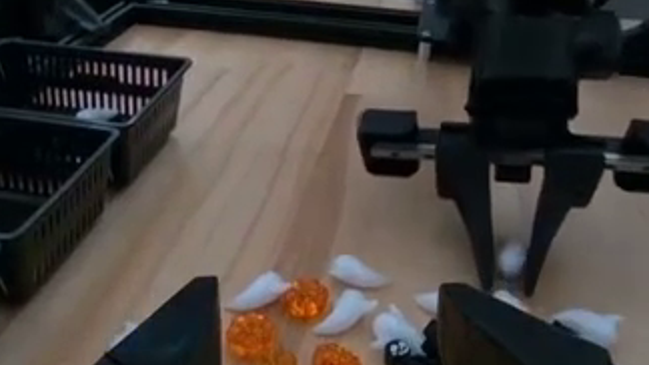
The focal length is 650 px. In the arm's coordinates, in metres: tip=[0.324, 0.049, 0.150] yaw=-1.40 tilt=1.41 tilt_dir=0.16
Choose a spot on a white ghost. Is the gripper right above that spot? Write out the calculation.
White ghost: at (353, 305)
Where the gripper would land: below the picture
Gap right in the picture ≈ 0.019 m
Gap up in the picture ≈ 0.168 m
Picture right, in the arm's axes = (cos(yaw), sin(yaw)) = (cos(-1.40), sin(-1.40)) = (0.170, -0.985)
Picture up, in the arm's axes = (-sin(yaw), cos(yaw)) = (0.985, 0.170)
Move = gap right × picture right + gap up × picture up = 0.019 × (0.170, -0.985) + 0.168 × (0.985, 0.170) = (0.169, 0.010) m
New position = tip + move = (0.324, 0.049) + (0.169, 0.010) = (0.493, 0.059) m
Distance to move = √(0.169² + 0.010²) = 0.169 m
Lined up (within 0.02 m)? 0.169 ≥ 0.02, so no
